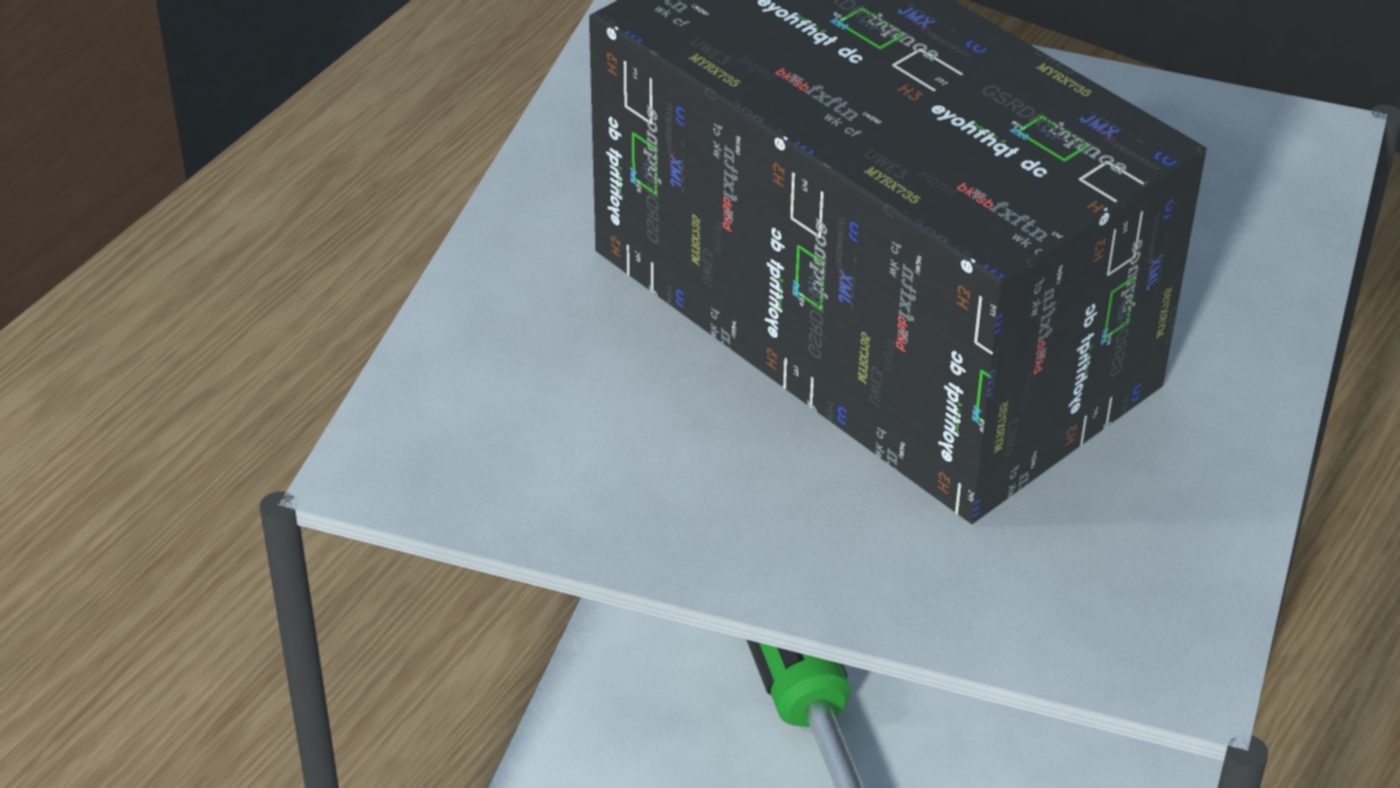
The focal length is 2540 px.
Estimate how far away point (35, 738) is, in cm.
80.9
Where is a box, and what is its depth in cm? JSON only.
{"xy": [897, 221], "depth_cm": 53.2}
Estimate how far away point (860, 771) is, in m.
0.80
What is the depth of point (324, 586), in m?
0.86
